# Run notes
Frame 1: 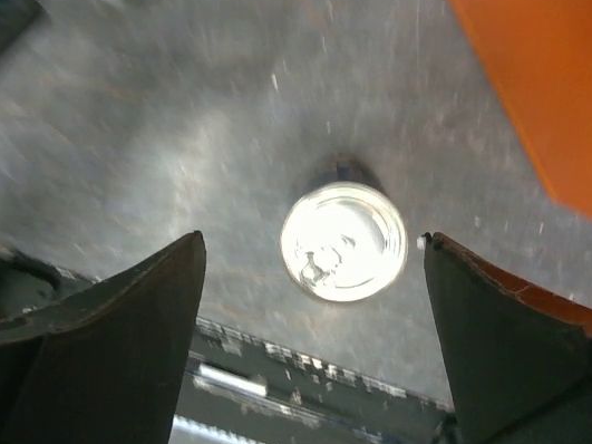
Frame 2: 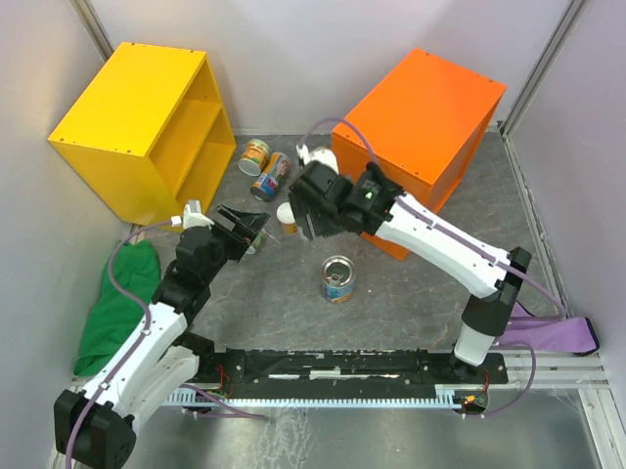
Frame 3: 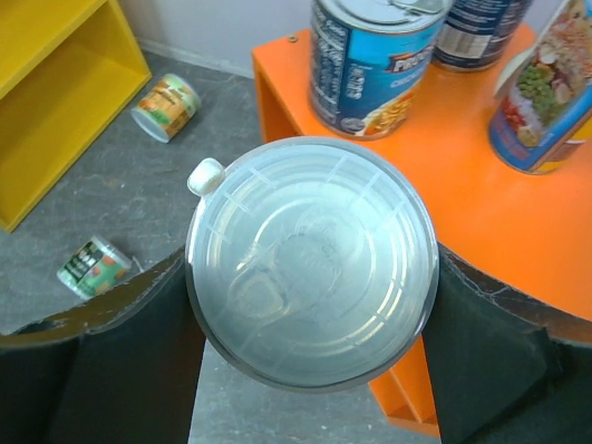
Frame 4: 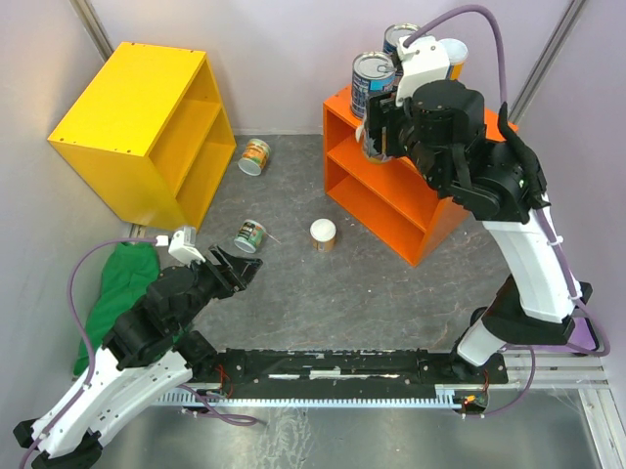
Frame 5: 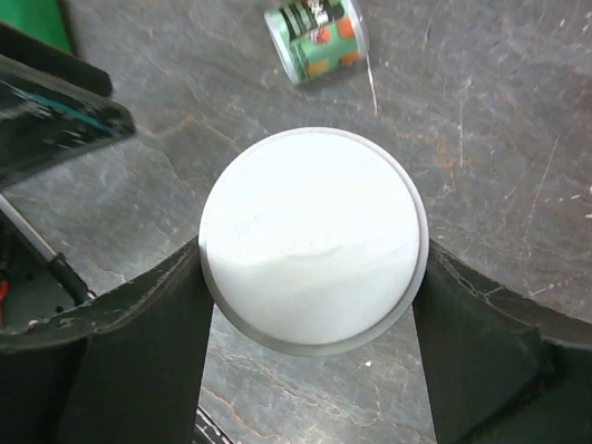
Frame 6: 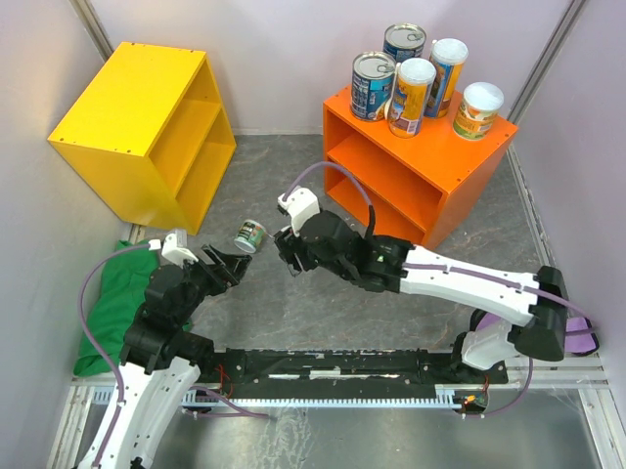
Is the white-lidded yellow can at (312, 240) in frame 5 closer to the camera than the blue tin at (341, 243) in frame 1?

yes

